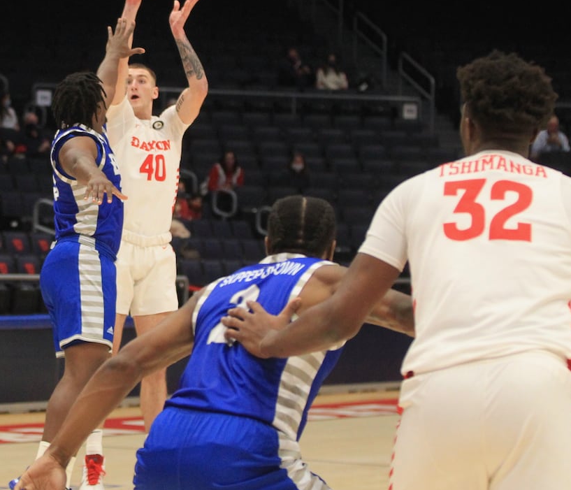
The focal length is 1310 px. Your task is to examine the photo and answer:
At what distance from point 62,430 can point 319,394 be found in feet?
33.3

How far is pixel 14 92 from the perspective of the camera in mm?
19746

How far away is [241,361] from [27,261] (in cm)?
1056

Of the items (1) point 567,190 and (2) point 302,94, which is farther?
(2) point 302,94

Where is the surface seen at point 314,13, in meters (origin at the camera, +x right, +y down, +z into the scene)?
(0.57, -4.47, 25.29)

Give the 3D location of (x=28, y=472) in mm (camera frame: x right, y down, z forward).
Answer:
(-659, 584, 3369)

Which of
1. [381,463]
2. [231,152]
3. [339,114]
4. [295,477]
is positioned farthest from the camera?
[339,114]

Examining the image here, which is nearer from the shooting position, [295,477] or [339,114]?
[295,477]

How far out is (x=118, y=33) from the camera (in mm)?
6251

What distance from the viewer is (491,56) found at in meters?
3.18

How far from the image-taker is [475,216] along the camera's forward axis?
295cm

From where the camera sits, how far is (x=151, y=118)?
7.17 meters

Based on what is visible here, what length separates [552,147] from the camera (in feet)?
64.5

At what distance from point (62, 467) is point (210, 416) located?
423 mm

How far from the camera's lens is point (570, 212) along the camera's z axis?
2.98m

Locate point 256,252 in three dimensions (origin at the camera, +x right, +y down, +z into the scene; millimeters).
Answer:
(-359, 94, 16065)

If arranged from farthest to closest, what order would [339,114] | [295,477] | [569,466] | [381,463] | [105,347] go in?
1. [339,114]
2. [381,463]
3. [105,347]
4. [295,477]
5. [569,466]

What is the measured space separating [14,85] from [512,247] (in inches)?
698

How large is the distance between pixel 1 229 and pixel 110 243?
9.87m

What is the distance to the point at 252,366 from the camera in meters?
3.36

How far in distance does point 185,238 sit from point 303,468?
11.8 metres

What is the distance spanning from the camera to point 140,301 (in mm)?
6945

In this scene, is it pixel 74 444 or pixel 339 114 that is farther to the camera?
pixel 339 114
